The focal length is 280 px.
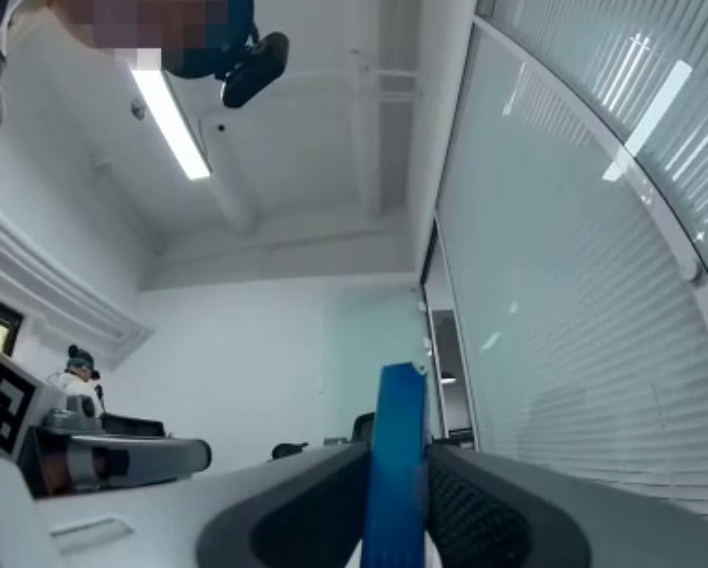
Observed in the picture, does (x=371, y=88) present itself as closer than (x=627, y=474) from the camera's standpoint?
No

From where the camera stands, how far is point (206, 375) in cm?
241.0

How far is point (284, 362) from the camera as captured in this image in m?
2.378

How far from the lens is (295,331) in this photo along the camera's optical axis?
2509 mm

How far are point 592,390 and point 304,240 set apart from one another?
2.958m

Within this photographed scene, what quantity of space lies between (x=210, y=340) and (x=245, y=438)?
100.8 centimetres

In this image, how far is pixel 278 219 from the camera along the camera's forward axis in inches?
130.62

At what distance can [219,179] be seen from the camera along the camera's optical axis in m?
2.592

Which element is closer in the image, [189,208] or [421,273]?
[421,273]

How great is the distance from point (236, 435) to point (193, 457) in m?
2.412

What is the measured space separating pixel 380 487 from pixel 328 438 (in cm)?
226.2

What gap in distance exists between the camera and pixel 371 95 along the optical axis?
203.4 cm

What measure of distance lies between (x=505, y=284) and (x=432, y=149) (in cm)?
122.5

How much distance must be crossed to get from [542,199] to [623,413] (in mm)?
551

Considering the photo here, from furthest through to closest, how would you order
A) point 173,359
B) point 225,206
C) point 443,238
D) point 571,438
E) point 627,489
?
point 225,206
point 173,359
point 443,238
point 571,438
point 627,489

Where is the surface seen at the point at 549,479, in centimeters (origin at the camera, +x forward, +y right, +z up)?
(5.4, 5.3, -5.4)

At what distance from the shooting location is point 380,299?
2.552 metres

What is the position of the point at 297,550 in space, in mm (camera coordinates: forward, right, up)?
(60, -19, -75)

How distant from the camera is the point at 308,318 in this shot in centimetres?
255.4

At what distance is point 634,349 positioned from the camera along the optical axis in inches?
13.19

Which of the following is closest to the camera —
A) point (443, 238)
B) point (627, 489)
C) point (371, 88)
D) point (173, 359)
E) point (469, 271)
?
point (627, 489)

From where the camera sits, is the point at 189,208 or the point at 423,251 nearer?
the point at 423,251

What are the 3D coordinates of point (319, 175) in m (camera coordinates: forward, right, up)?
(2.916, -0.378, 1.153)
